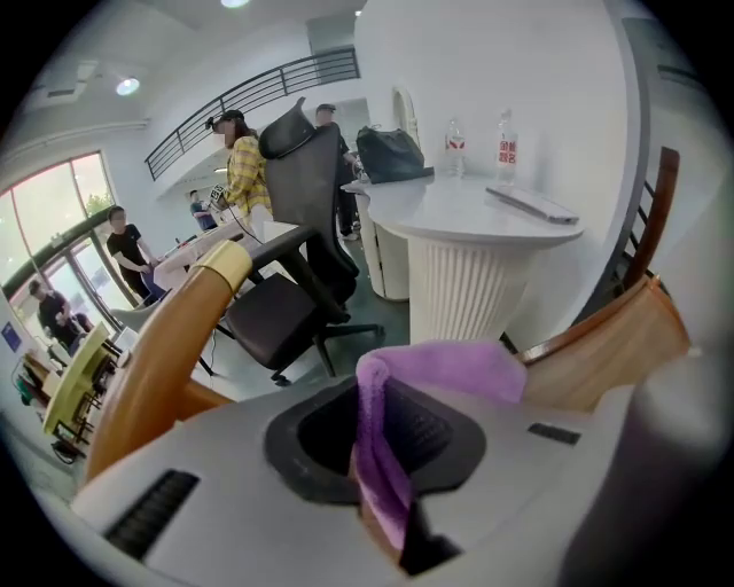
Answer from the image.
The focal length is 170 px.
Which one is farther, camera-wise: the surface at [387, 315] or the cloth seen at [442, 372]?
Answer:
surface at [387, 315]
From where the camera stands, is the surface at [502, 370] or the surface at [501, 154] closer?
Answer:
surface at [502, 370]
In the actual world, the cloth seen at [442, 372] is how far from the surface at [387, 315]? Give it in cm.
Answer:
94.4
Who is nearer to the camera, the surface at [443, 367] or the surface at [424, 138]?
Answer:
surface at [443, 367]
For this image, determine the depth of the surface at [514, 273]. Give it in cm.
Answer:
22.5
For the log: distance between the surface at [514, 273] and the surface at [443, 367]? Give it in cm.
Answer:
22.1
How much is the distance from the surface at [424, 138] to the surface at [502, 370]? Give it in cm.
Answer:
152.1
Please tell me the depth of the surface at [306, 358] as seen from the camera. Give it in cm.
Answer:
90.5
